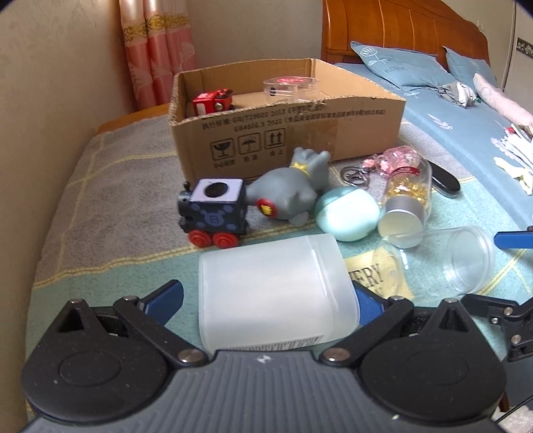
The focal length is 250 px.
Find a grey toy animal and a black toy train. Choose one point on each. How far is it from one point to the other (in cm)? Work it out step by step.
Grey toy animal: pixel (285, 193), depth ≈ 17.6 cm
Black toy train: pixel (212, 211), depth ≈ 16.6 cm
Difference across the image ≈ 5.2 cm
Depth difference = 17.6 - 16.6 = 1.0 cm
Total distance = sqrt(difference across the image^2 + depth difference^2) = sqrt(5.2^2 + 1.0^2) = 5.3 cm
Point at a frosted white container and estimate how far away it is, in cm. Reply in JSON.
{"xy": [287, 293], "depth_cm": 11.8}
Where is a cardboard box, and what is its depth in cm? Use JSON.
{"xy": [354, 119], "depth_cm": 22.6}
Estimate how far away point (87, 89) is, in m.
0.353
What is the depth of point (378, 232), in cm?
18.7
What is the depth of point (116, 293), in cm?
16.6
